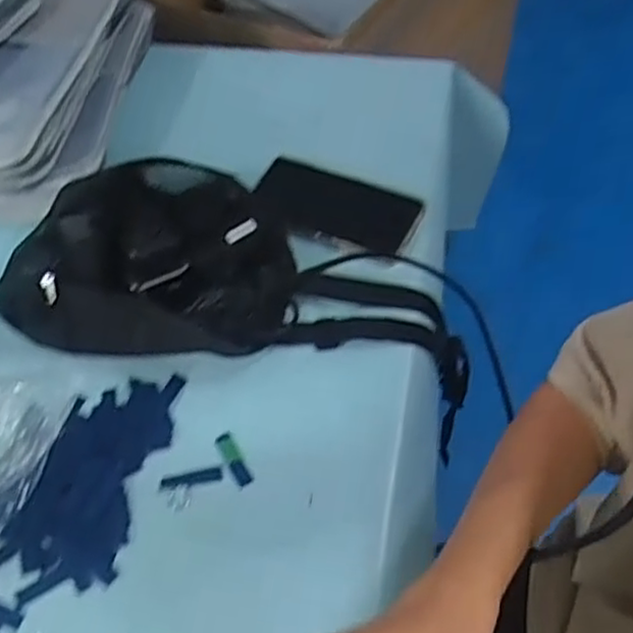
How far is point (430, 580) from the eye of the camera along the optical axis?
371 millimetres

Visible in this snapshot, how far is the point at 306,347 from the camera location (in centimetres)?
61.5

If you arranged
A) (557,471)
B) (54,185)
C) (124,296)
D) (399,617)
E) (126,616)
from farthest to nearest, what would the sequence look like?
(54,185) > (124,296) > (126,616) > (557,471) > (399,617)

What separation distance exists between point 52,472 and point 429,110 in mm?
597

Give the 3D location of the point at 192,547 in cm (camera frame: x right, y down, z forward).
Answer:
(-9.0, 16.7, 53.0)

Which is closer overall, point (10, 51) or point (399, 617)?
point (399, 617)

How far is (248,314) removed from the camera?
0.621m

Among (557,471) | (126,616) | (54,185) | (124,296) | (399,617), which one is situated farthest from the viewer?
(54,185)

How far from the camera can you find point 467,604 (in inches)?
13.96

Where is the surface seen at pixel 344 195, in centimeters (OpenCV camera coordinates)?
(2.6, -11.6, 69.2)

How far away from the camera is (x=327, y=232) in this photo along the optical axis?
674 mm

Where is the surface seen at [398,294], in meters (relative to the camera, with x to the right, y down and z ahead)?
(0.071, -0.020, 0.635)

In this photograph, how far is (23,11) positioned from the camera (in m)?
0.787

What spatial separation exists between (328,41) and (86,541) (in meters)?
0.641

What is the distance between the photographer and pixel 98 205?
595 millimetres

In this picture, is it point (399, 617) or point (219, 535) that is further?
point (219, 535)

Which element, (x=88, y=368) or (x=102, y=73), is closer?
(x=88, y=368)

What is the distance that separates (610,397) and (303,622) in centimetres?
25.5

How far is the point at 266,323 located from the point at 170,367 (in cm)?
8.8

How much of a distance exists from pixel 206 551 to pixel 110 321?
0.204 metres

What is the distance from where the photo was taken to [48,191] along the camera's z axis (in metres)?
0.708

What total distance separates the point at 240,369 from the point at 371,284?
13.8 centimetres

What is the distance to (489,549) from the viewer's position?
38.6 centimetres
